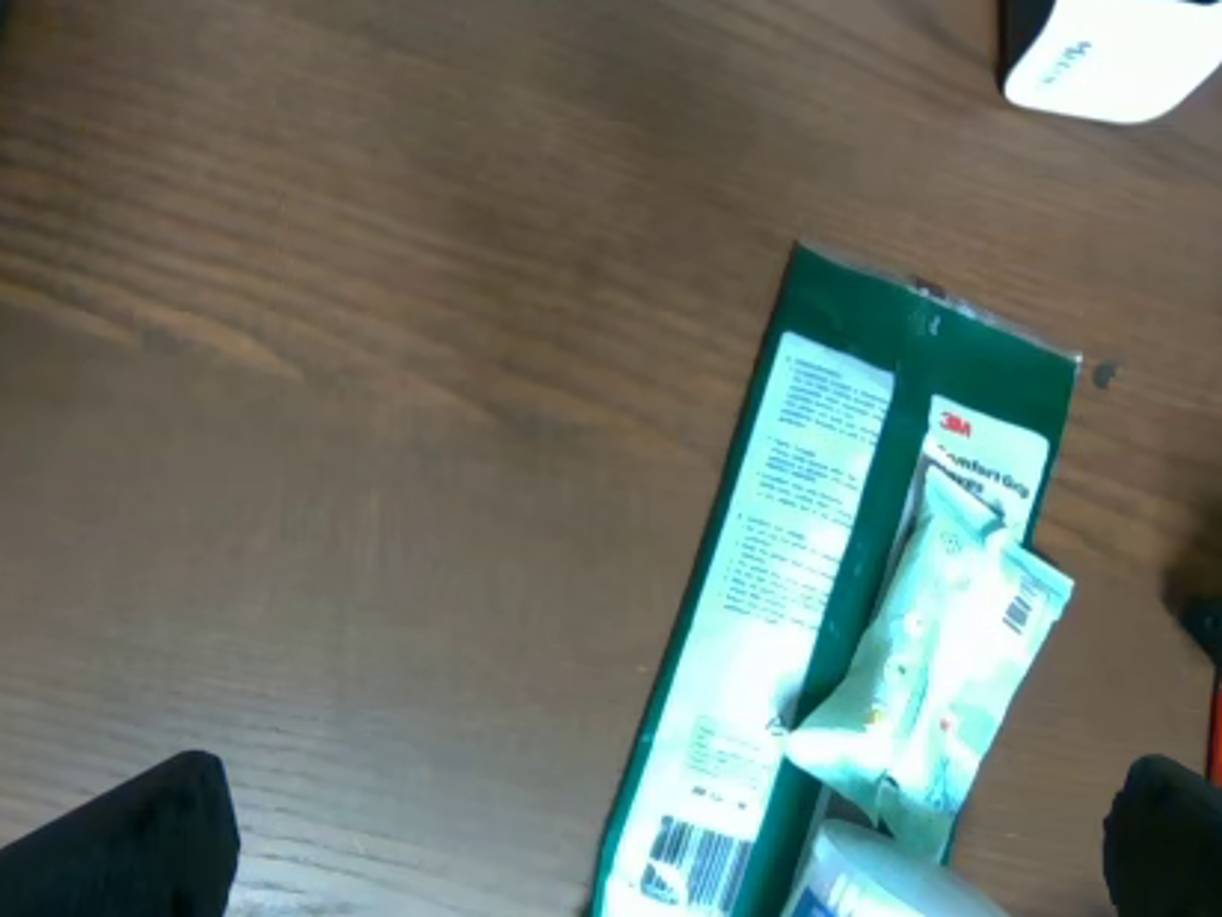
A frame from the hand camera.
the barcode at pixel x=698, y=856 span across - 0.035 meters
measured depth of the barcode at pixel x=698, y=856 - 0.360 meters
